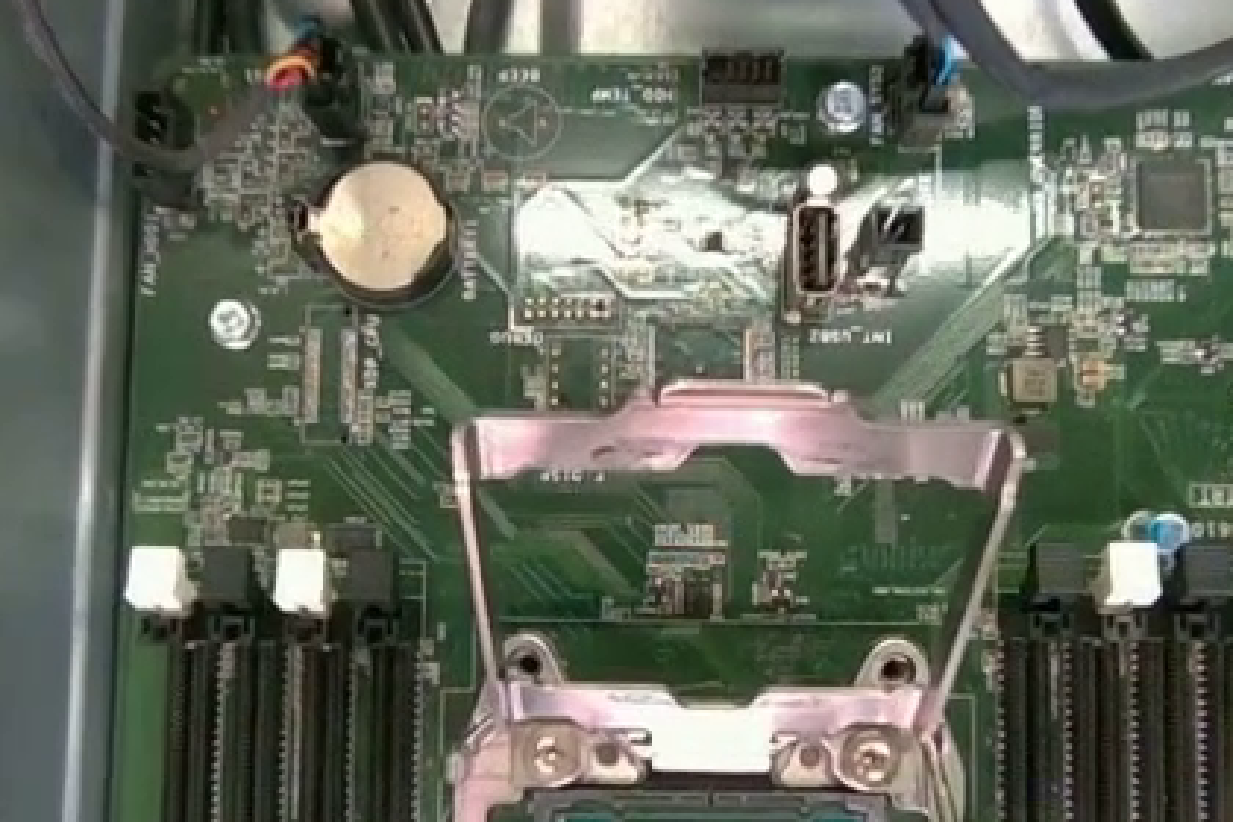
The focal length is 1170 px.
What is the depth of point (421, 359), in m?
0.180
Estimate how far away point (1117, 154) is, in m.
0.182
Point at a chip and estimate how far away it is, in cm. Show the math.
Pixel: (1169, 180)
Endpoints: (1137, 195), (1210, 195)
Apparent size = 1210 - 1137 = 73 px
Real size: about 1.1 cm
Depth = focal length * real size / apparent size = 1170 * 1.1 / 73 = 17.6 cm
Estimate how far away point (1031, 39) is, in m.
0.198
